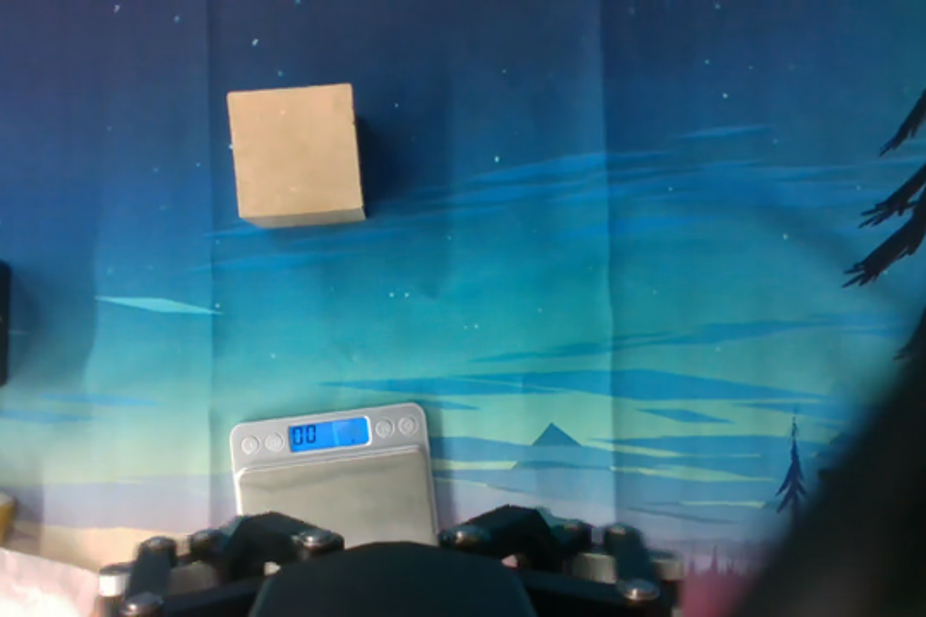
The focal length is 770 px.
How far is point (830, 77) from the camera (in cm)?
42.5
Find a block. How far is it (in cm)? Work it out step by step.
Position in the image: (294, 134)
Edges: (235, 162), (356, 150)
Apparent span = √((356 − 235)² + (162 − 150)²) = 122 px
Real span ≈ 5.8 cm
Distance = focal length × real span ÷ apparent span = 770 × 5.8 ÷ 122 = 36.6 cm
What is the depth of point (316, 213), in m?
0.379
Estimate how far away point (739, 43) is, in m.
0.425
